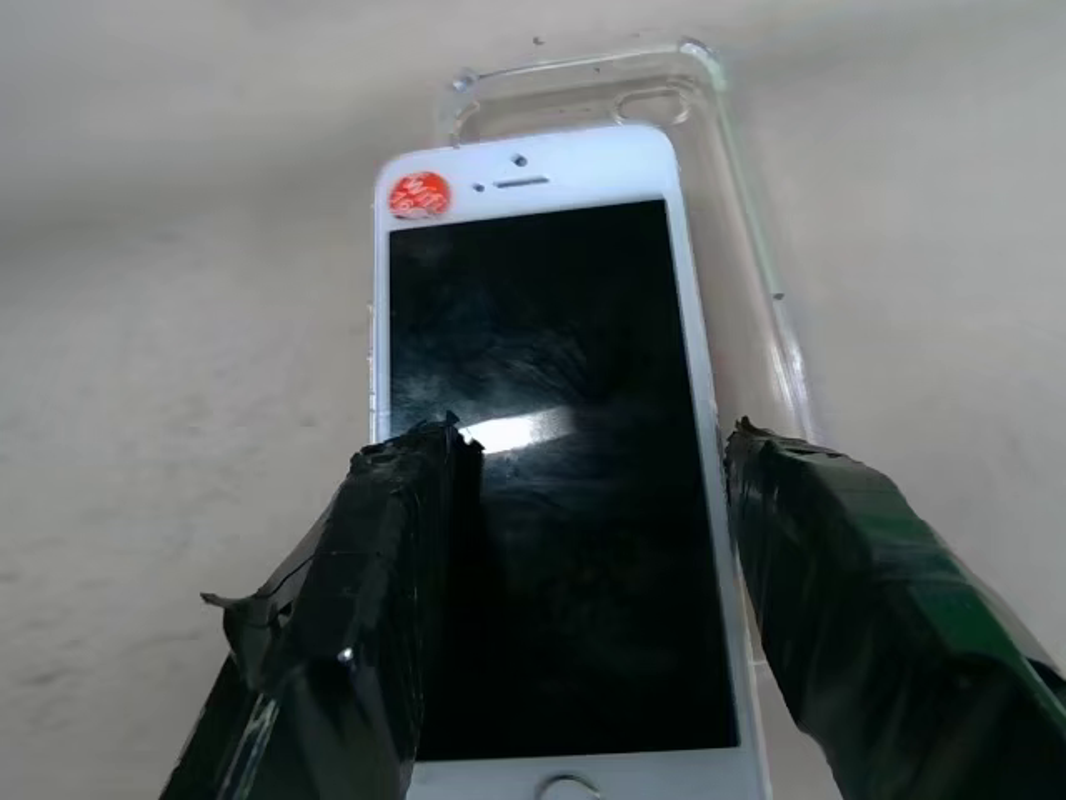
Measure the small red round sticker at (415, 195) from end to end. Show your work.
Real size: about 1.2 cm
Opposite edges: (388, 195), (450, 195)
Apparent size = 450 - 388 = 62 px
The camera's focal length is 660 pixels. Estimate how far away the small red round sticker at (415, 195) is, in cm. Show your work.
Distance = focal length * real size / apparent size = 660 * 1.2 / 62 = 12.8 cm
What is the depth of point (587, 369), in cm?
10.7
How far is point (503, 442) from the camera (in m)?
0.105
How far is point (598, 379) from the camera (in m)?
0.106
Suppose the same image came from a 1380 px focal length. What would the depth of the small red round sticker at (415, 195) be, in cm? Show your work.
Distance = focal length * real size / apparent size = 1380 * 1.2 / 62 = 26.7 cm
